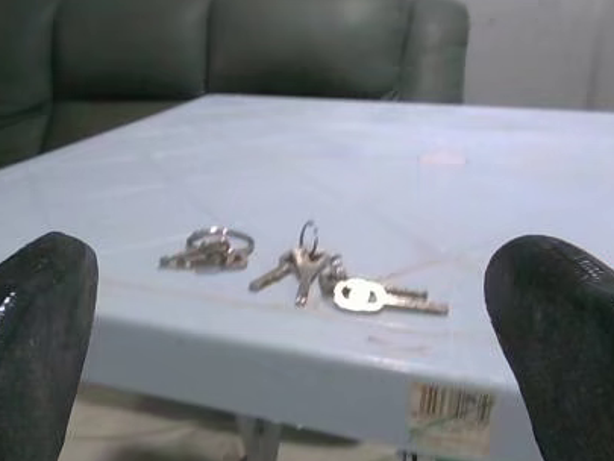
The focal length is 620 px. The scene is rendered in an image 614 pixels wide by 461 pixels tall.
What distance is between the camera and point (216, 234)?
390mm

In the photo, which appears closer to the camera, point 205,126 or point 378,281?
point 378,281

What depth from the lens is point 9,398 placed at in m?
0.06

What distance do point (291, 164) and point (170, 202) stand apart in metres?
0.16

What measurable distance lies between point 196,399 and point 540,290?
0.23 meters

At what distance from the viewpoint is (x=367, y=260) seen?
360 mm

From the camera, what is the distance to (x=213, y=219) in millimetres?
417

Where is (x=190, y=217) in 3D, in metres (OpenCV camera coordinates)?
(-0.082, -0.009, 0.419)

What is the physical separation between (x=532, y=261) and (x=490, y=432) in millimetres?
183

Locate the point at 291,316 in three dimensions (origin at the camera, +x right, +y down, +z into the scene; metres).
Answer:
(-0.008, 0.041, 0.290)

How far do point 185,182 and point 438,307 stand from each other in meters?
0.27

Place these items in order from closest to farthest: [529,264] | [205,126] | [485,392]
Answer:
[529,264] → [485,392] → [205,126]

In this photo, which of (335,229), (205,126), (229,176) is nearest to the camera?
(335,229)

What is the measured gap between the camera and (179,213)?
16.91 inches

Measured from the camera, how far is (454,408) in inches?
10.16

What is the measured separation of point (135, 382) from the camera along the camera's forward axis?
29.1 centimetres

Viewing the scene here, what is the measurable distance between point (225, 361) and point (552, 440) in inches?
8.15

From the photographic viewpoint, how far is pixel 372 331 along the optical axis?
280mm

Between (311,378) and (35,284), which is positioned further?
(311,378)

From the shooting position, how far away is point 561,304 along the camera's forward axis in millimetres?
85

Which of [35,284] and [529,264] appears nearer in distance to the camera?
[35,284]

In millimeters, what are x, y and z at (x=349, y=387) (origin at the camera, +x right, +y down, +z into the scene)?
(18, 68, 268)

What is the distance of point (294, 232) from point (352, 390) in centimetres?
14.8
